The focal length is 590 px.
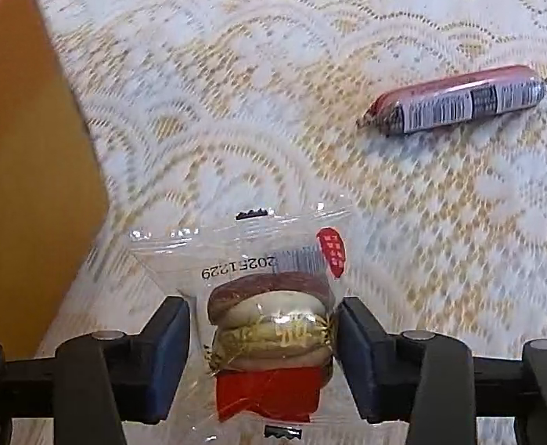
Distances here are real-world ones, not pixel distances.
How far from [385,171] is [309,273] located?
4.53 inches

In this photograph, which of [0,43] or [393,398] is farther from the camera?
[0,43]

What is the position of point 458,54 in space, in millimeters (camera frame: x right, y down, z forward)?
(97, -86, 286)

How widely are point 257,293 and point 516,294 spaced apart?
12.2 centimetres

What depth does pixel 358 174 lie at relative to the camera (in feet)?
0.805

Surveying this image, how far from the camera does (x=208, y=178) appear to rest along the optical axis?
0.247 metres

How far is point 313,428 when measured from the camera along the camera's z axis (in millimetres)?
189

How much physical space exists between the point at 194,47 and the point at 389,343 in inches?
8.90

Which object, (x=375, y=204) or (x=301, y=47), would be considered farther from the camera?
(x=301, y=47)

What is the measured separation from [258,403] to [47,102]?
0.368 feet

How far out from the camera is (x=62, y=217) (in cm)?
19.9

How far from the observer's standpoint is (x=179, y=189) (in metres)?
0.243

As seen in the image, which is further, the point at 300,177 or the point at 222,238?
the point at 300,177

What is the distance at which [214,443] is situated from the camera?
0.185 m

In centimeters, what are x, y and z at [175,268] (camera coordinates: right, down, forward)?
(-2.6, 1.2, 15.2)

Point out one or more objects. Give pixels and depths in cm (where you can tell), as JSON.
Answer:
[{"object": "white lace cloth", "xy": [500, 276]}, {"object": "clear-wrapped snack packet", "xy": [269, 331]}, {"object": "pink wrapped sausage", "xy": [462, 99], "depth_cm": 24.1}]

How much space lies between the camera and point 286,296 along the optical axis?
0.139 metres

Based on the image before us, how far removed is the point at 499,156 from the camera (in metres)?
0.248
